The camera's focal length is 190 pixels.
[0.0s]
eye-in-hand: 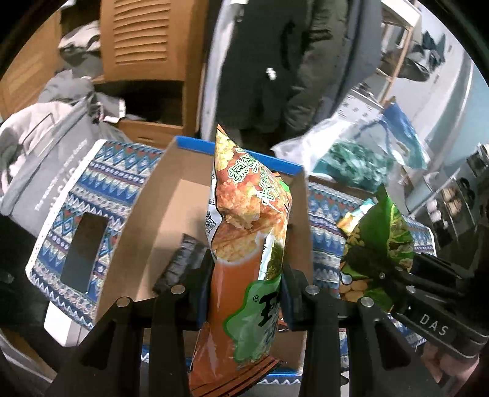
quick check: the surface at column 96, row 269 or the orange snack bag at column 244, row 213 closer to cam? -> The orange snack bag at column 244, row 213.
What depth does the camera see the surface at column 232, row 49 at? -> ~0.387 m.
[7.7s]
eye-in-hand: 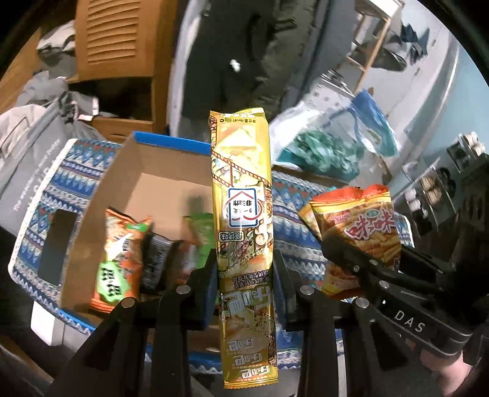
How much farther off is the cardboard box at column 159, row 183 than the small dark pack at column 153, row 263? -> ~0.109 m.
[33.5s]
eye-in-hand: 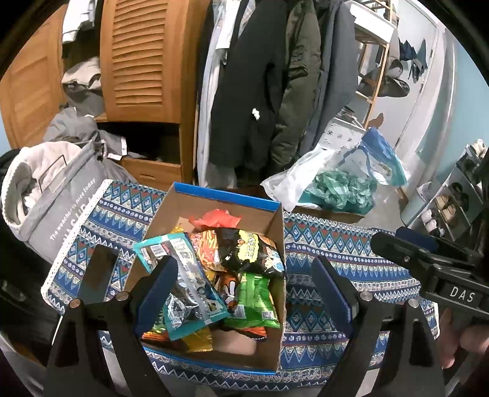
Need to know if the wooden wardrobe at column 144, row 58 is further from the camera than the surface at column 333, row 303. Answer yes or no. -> Yes.
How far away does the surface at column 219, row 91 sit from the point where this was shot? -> ~0.510 m.
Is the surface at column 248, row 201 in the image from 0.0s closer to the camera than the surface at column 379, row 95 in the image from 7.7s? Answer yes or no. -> Yes.
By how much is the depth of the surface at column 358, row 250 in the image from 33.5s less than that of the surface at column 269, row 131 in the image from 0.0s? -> 0.118 m.
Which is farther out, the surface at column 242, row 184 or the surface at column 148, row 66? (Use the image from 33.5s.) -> The surface at column 242, row 184.
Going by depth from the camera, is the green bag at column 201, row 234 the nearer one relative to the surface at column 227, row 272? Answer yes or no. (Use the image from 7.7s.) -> No.
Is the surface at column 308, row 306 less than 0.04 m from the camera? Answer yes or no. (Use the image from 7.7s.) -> No.
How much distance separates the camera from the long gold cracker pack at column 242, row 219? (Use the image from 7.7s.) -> ~0.112 m.
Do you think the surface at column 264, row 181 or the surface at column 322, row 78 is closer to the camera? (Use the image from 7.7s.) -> The surface at column 264, row 181.
